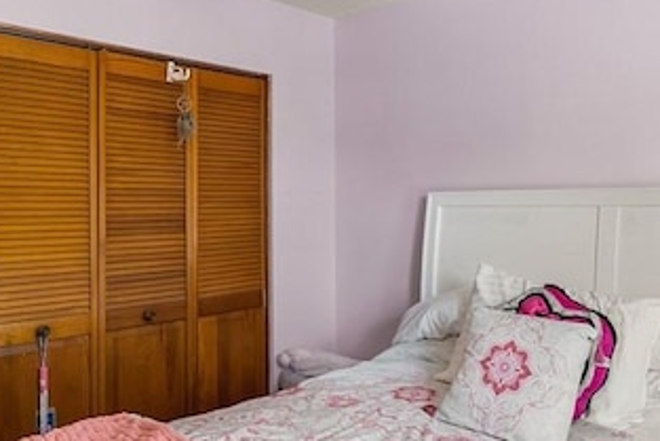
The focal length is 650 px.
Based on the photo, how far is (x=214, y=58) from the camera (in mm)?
3132

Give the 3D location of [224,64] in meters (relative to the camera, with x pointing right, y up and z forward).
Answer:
(-0.51, 0.77, 3.18)

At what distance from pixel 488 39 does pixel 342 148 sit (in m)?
1.05

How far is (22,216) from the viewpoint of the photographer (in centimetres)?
254

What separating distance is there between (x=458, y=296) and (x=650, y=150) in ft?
3.03

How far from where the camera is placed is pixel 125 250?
286 cm

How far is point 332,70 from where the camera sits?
12.2 feet

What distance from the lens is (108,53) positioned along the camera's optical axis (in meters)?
2.78

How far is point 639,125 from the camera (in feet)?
8.18

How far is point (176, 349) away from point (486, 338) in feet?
5.31

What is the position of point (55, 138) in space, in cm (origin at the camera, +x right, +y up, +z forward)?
(-110, 33, 263)

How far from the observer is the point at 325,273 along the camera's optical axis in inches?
146

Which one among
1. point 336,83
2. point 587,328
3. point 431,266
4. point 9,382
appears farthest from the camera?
point 336,83

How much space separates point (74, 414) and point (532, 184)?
84.2 inches

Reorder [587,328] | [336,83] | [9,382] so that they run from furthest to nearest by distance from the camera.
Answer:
1. [336,83]
2. [9,382]
3. [587,328]

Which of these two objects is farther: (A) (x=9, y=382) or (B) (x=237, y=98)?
(B) (x=237, y=98)

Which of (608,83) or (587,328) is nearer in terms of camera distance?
(587,328)

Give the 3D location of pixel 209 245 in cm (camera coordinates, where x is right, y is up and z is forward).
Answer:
(-58, -12, 318)

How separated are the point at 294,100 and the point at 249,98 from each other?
280mm

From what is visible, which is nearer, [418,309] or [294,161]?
[418,309]

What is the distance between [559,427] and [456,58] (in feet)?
6.23

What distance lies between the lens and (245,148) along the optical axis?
3.32 m

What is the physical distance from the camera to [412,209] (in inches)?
130
